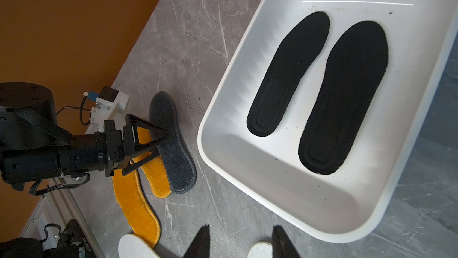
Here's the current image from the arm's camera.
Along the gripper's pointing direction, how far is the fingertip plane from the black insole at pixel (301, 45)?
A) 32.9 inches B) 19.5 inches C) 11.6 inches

C

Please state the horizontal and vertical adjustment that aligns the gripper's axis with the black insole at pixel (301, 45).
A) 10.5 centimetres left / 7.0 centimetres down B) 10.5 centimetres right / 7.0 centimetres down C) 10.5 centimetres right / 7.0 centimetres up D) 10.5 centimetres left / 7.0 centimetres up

C

